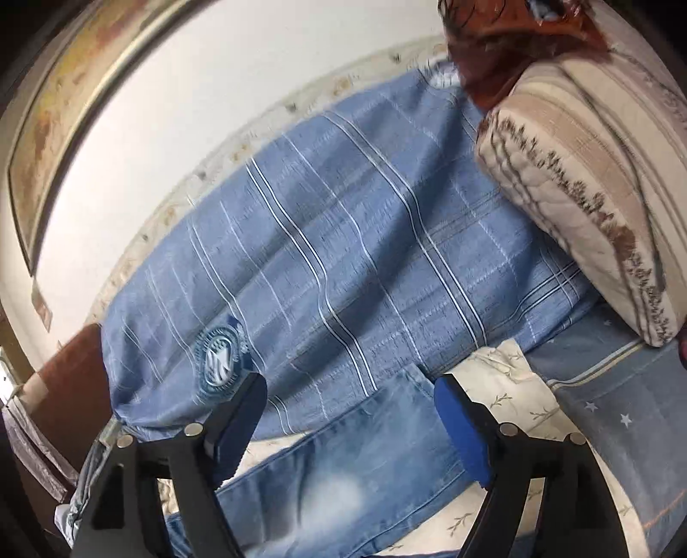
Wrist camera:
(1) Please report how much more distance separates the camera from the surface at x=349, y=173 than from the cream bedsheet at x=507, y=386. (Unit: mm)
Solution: Compared with the cream bedsheet at x=507, y=386, the surface at x=349, y=173 is farther from the lens by 83 mm.
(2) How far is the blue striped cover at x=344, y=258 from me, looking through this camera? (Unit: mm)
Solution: The camera sees the blue striped cover at x=344, y=258 at a depth of 323 mm.
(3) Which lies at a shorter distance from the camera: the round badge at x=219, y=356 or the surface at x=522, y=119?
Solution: Looking at the round badge at x=219, y=356 and the surface at x=522, y=119, the camera sits closer to the surface at x=522, y=119.
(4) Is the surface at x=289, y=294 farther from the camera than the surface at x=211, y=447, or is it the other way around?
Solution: Between the surface at x=211, y=447 and the surface at x=289, y=294, the one that lies farther from the camera is the surface at x=289, y=294.
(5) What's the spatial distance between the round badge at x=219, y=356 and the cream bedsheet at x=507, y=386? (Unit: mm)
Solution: Between the round badge at x=219, y=356 and the cream bedsheet at x=507, y=386, the distance is 416 mm.
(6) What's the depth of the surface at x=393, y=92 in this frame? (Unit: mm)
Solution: The surface at x=393, y=92 appears at a camera distance of 285 mm.
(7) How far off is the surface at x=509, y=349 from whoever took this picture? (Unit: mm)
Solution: Relative to the camera, the surface at x=509, y=349 sits at a depth of 278 mm.
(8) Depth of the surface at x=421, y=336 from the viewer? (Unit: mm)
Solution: Looking through the camera, the surface at x=421, y=336 is about 312 mm away.
